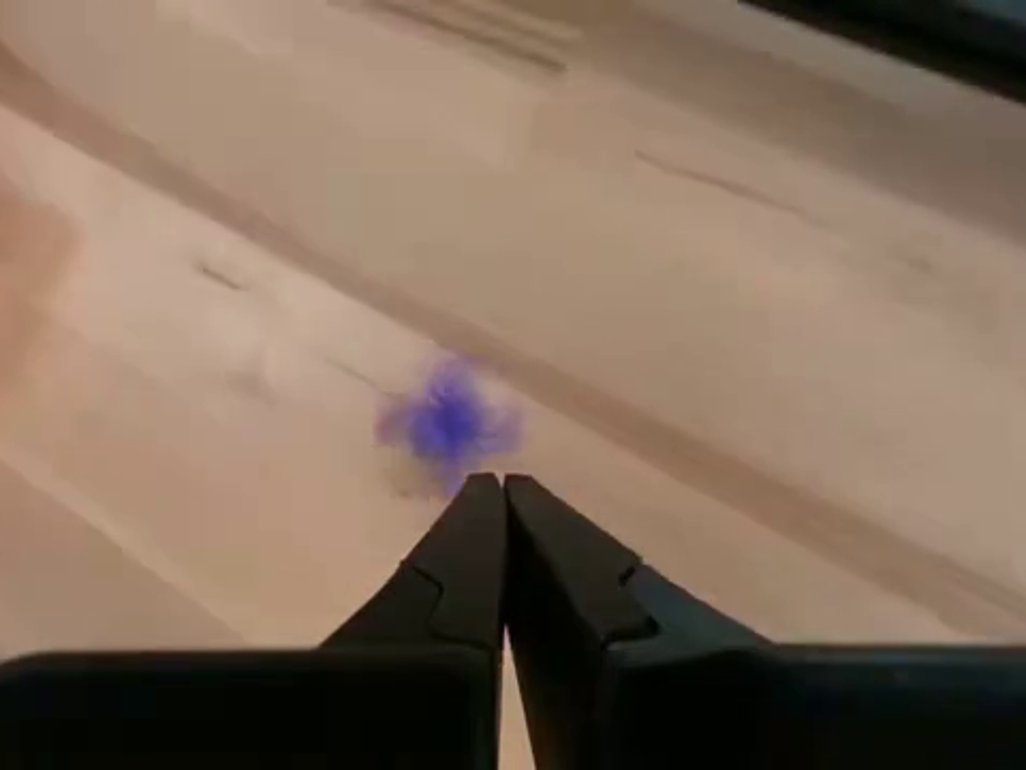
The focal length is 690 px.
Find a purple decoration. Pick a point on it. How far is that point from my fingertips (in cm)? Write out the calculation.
Where the fingertips would meet: at (509, 502), depth ≈ 10.9 cm
Purple decoration: at (447, 424), depth ≈ 16.1 cm
Ahead = object depth − fingertip depth = 16.1 − 10.9 = 5.2 cm
Right of the fingertips ≈ -0.9 cm
Down from the fingertips ≈ -0.9 cm
Total distance = √(ahead² + right² + down²) = √(5.2² + (-0.9)² + (-0.9)²) = 5.4 cm
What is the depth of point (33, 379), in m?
0.190
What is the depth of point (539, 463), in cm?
15.6
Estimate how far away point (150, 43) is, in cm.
18.3
